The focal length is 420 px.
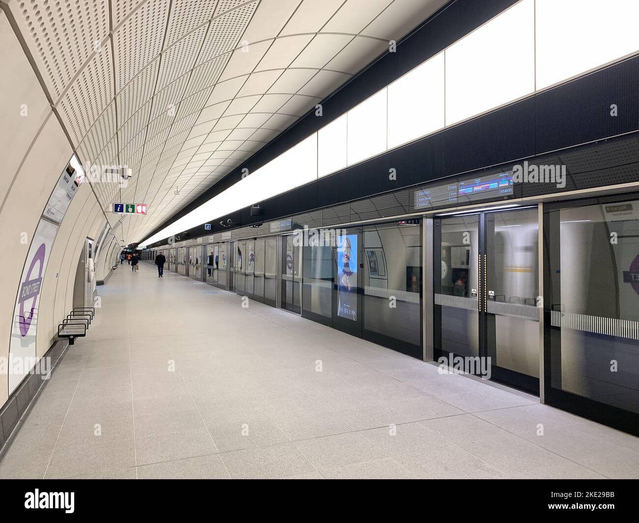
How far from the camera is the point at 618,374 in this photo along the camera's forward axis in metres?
4.05

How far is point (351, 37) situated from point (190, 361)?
18.6ft

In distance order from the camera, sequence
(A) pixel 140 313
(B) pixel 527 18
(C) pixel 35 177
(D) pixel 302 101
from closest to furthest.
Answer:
(C) pixel 35 177 < (B) pixel 527 18 < (D) pixel 302 101 < (A) pixel 140 313

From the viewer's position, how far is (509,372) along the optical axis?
5.26 metres

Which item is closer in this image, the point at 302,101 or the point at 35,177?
the point at 35,177

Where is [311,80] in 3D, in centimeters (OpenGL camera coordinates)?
(-16, 360, -839)

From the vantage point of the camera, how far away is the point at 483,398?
4.86m

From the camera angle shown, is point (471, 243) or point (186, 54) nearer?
point (186, 54)

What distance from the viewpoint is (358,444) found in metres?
3.64

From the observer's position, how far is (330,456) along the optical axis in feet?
11.2

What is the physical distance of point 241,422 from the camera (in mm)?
4105

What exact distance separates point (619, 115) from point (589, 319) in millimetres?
1945

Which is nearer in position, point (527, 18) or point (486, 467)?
point (486, 467)

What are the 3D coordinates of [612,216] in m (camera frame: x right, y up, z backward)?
(2.83, 0.43, -4.06)

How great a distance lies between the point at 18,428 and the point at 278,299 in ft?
31.2

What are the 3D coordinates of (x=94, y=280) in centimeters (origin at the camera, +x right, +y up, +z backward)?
(-632, -53, -1183)

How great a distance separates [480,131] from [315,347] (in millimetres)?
4461

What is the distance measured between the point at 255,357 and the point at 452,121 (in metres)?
4.62

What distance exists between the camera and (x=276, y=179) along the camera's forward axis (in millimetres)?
12359

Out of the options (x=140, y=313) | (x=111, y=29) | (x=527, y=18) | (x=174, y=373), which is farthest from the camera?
(x=140, y=313)

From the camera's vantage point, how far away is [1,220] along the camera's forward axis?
3098 millimetres

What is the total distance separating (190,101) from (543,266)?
5.97 m

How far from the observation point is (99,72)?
327 centimetres
